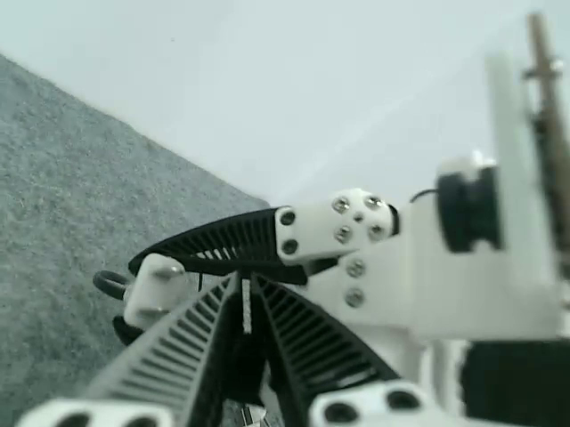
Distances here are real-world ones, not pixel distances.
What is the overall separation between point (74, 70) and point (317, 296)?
43.2cm

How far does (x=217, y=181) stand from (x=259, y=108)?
154mm

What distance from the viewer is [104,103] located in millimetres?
473

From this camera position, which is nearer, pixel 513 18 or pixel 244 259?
pixel 244 259

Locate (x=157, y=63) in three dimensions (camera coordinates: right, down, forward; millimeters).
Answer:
(-142, -172, 455)

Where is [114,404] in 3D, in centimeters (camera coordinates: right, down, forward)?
(-2.9, 3.2, 6.9)

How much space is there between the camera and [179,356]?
8.5 cm

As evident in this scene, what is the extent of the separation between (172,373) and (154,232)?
0.363 meters

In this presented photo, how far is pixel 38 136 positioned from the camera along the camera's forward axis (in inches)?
14.37

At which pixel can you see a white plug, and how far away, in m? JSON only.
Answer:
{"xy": [152, 285], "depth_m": 0.138}

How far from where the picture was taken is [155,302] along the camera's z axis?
137 mm

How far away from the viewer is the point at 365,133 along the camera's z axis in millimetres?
667

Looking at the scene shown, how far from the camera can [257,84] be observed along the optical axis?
1.701 ft

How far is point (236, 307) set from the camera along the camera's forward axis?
0.367ft

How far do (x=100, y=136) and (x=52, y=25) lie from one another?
0.115 meters

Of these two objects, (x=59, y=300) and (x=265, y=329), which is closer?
(x=265, y=329)

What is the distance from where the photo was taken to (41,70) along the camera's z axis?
420mm
